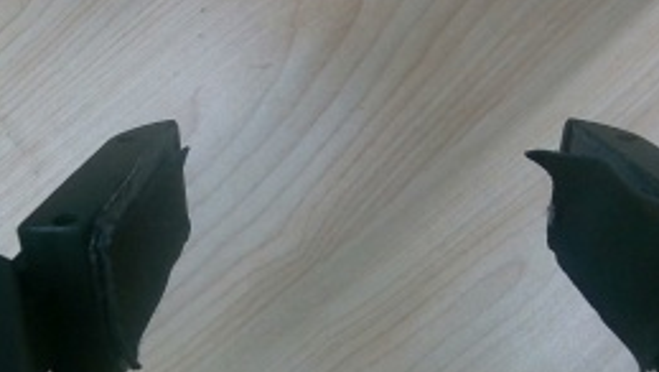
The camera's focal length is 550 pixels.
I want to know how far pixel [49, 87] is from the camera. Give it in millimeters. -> Approximately 232 mm.
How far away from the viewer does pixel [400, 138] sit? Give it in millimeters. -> Depth: 211 mm.
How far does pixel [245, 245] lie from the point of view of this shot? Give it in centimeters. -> It's about 21.1 cm away.
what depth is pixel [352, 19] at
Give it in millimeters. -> Estimated at 222 mm.
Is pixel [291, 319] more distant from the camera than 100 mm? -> yep
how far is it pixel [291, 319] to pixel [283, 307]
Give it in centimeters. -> They're about 0.5 cm apart.
